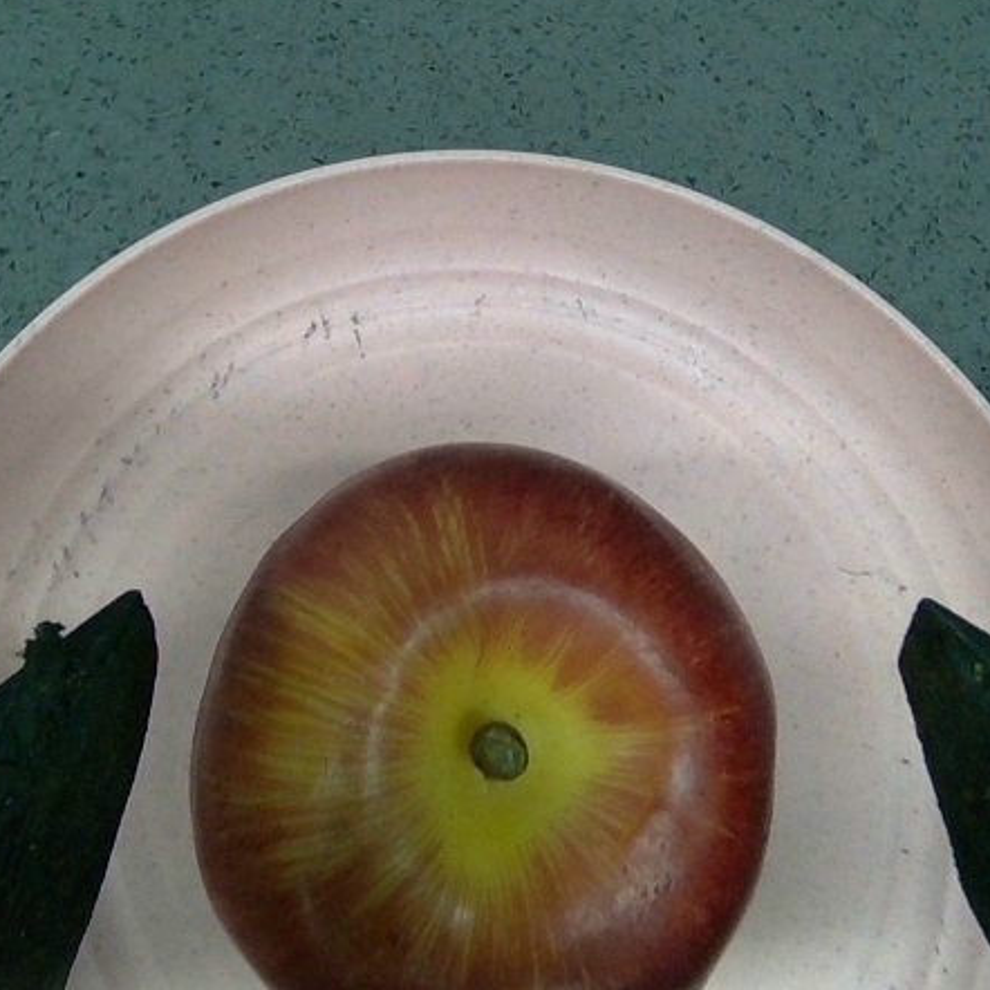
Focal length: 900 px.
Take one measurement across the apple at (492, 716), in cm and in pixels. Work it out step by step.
Real size ~ 6.8 cm
Endpoints: (198, 716), (773, 716)
Size in pixels = 773 - 198 = 575 px
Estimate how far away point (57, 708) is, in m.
0.079
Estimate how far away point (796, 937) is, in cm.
15.8
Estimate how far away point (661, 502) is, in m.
0.184
